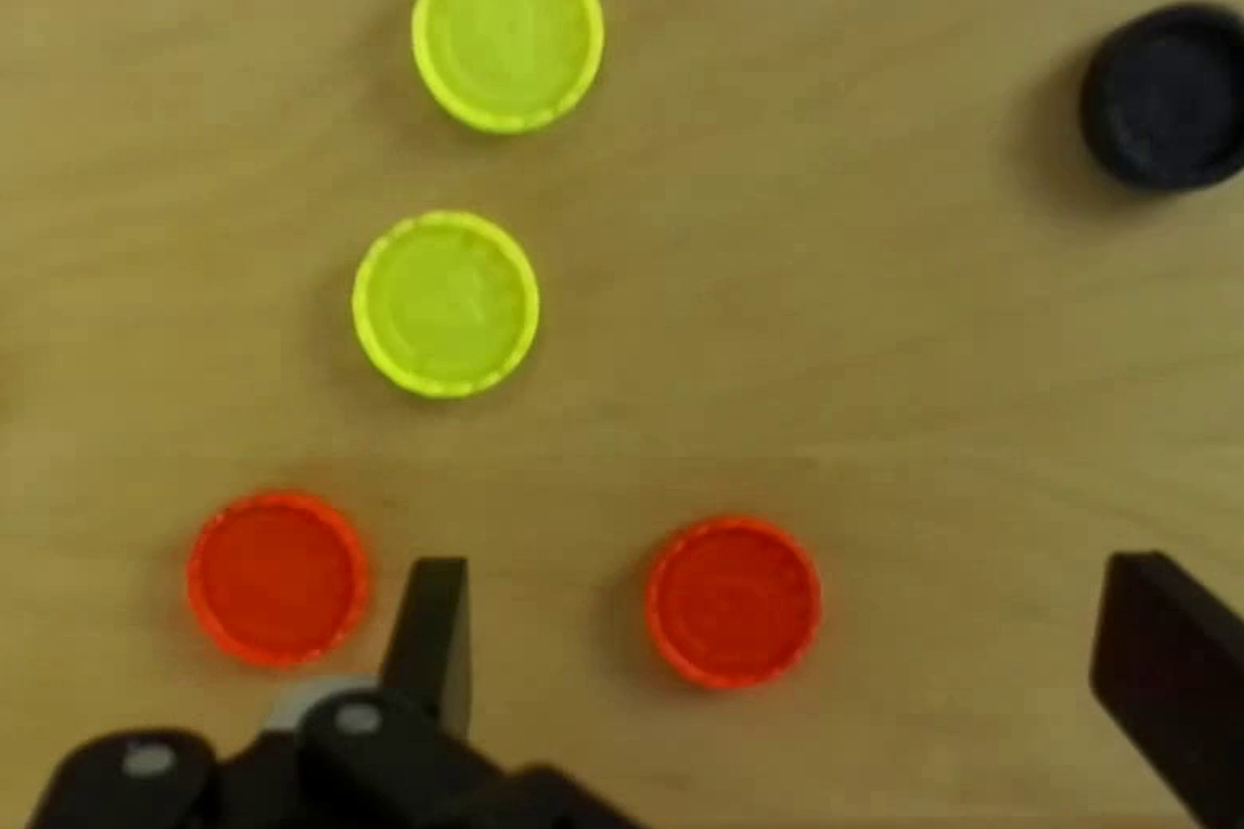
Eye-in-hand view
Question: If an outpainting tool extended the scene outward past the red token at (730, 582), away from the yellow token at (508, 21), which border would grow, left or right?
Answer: right

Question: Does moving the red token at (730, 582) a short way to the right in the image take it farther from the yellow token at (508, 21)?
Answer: yes

